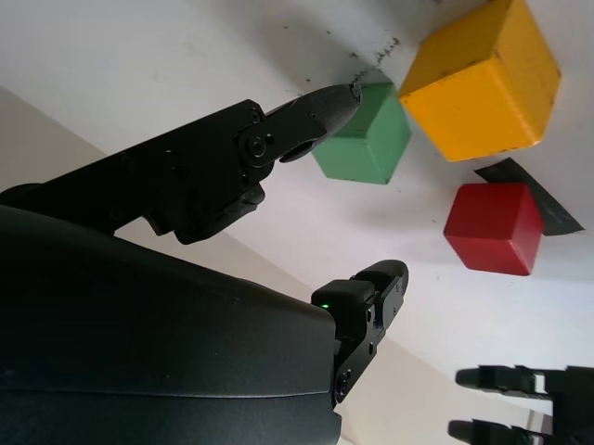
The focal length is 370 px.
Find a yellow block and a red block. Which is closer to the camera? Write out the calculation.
Yellow block: pixel (479, 88), depth: about 14.5 cm
Red block: pixel (494, 227), depth: about 23.5 cm
Comparison: 14.5 < 23.5
Closer: yellow block
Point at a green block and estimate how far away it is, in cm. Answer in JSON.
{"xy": [364, 153], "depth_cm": 21.8}
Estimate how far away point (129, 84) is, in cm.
39.7
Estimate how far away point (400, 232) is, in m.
0.389
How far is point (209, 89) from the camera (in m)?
0.329
